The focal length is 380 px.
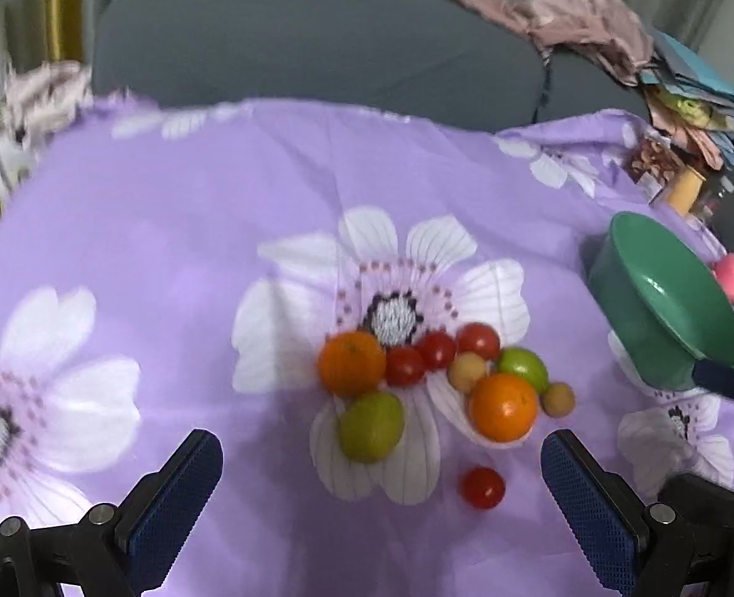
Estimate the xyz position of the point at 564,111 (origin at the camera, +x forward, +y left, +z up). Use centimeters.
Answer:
(57.2, -35.2, 34.5)

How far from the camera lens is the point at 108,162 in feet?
1.126

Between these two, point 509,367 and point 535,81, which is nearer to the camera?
point 509,367

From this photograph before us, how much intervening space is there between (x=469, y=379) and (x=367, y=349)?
0.073m

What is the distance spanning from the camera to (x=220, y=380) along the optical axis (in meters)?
0.210

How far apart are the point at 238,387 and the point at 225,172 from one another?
0.806ft

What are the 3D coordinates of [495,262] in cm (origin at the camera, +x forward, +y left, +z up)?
(30.5, -10.6, 3.1)

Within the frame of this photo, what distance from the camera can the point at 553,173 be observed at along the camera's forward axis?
0.499 metres

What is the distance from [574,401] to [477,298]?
0.360 ft

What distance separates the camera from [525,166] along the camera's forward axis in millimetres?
504

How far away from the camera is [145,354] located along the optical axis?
22.2 centimetres

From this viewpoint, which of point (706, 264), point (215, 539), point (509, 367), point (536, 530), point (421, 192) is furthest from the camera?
point (706, 264)

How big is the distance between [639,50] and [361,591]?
2.750 feet

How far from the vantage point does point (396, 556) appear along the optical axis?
0.553 feet

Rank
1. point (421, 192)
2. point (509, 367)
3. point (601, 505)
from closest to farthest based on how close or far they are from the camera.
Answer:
point (601, 505) < point (509, 367) < point (421, 192)

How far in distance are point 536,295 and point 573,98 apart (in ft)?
1.635

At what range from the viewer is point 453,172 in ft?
1.442

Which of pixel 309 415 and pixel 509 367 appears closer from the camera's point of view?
pixel 309 415

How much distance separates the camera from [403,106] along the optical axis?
0.552m

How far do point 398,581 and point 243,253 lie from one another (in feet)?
0.785

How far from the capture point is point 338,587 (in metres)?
0.148

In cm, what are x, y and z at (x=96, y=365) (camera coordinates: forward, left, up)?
(20.8, 18.3, -4.2)

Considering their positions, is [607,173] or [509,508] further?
[607,173]
